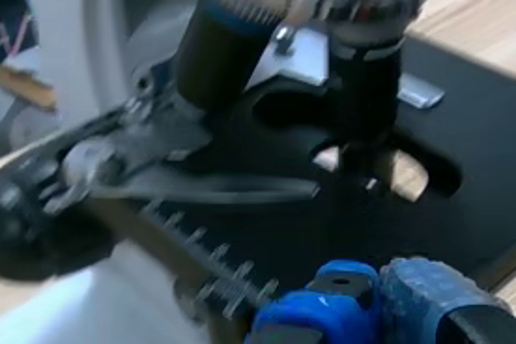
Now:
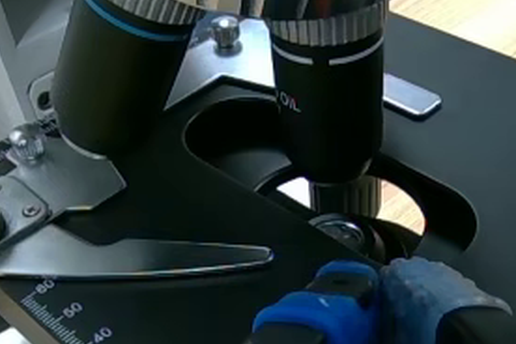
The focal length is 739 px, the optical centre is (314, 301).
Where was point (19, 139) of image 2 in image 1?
[134, 104]
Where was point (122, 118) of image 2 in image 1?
[216, 90]
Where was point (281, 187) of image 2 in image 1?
[320, 154]
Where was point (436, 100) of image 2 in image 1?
[440, 93]
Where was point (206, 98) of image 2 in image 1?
[267, 87]
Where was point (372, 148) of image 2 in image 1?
[390, 120]
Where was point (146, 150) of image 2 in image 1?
[226, 118]
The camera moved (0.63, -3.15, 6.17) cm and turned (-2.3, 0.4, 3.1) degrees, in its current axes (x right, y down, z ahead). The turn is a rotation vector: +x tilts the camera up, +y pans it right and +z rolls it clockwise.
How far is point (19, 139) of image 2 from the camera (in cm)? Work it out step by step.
Same point in image 1: (134, 104)
Lens distortion: small
Corrected for the turn = (134, 104) rotated by (2.3, -0.4, -3.1) degrees = (115, 82)
Parallax in x = 115 - 19 = 96 px
Pixels from centre = 115 - 314 = -199 px
Depth = (focal length * move right - pixels from centre * move ahead) / parallax = (739 * 0.63 - (-199) * 6.17) / 96 = (465.57 - (-1227.83)) / 96 = 1693.4 / 96 = 17.6 cm
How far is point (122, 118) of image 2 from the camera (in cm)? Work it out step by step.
Same point in image 1: (216, 90)
Lens distortion: small
Corrected for the turn = (216, 90) rotated by (2.3, -0.4, -3.1) degrees = (197, 63)
Parallax in x = 197 - 122 = 75 px
Pixels from centre = 197 - 314 = -117 px
Depth = (focal length * move right - pixels from centre * move ahead) / parallax = (739 * 0.63 - (-117) * 6.17) / 75 = (465.57 - (-721.89)) / 75 = 1187.46 / 75 = 15.8 cm
